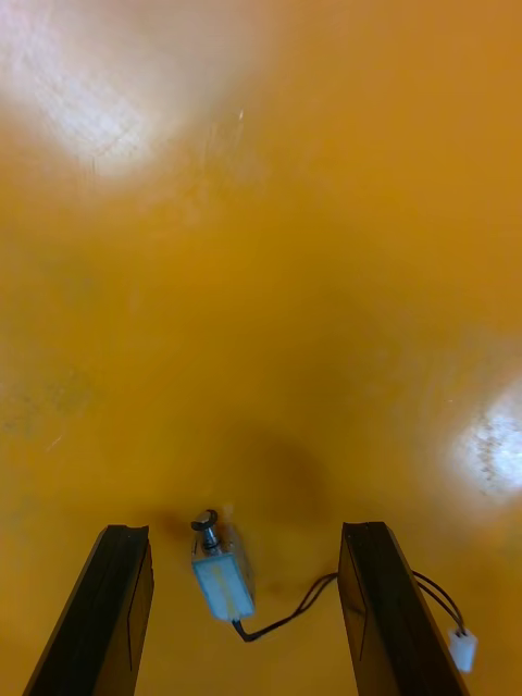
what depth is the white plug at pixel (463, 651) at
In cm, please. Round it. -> about 11 cm
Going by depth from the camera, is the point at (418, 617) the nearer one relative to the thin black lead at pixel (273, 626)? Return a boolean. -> true
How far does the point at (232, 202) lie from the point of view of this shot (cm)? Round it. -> about 9 cm
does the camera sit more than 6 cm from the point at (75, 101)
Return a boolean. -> true
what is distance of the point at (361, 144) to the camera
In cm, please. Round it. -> about 9 cm
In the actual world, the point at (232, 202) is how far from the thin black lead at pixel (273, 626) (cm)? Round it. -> about 12 cm
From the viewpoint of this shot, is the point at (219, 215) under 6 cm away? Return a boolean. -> false
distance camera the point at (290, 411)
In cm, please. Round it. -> about 10 cm
